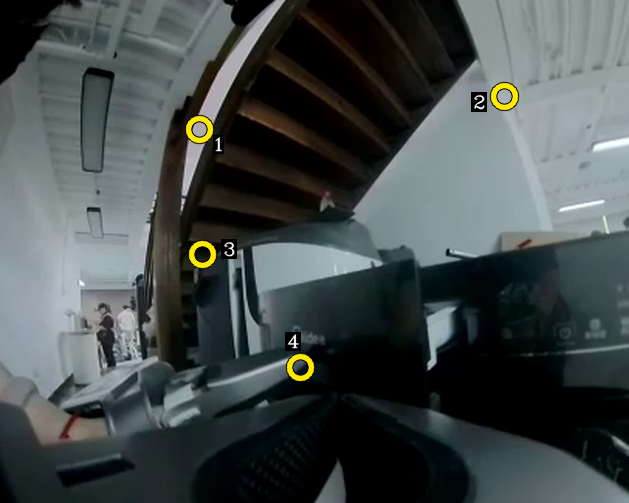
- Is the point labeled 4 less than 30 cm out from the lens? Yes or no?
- Yes.
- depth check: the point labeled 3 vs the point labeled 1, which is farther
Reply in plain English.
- Of the point labeled 3 and the point labeled 1, the more remote from the camera is the point labeled 3.
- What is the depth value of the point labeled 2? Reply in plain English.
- From where the picture was taken, the point labeled 2 is about 155 cm away.
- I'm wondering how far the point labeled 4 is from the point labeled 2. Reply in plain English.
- Between the point labeled 2 and the point labeled 4, the distance is 268 cm.
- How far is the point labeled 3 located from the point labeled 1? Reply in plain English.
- The distance of the point labeled 3 from the point labeled 1 is about 86 cm.
